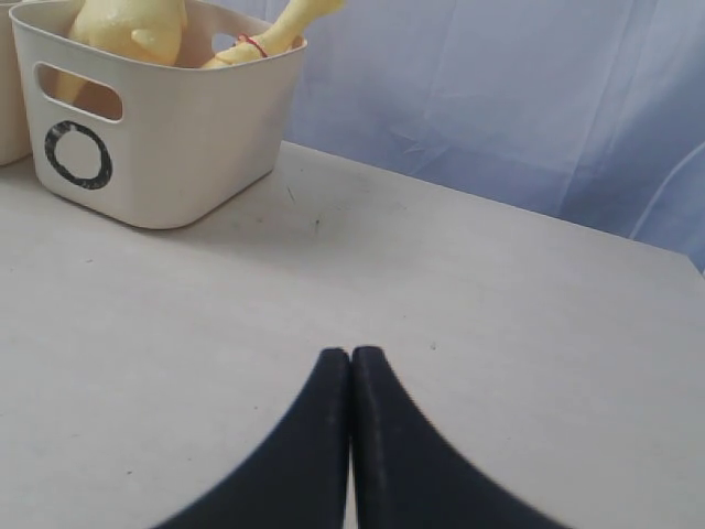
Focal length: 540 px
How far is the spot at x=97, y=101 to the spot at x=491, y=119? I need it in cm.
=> 51.8 cm
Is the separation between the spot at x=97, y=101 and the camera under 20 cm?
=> no
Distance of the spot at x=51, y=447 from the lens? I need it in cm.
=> 28.6 cm
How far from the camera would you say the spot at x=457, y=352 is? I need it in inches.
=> 16.9 in
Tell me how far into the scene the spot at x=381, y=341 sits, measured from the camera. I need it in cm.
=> 41.9 cm
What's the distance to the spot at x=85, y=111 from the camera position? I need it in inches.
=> 16.5 in
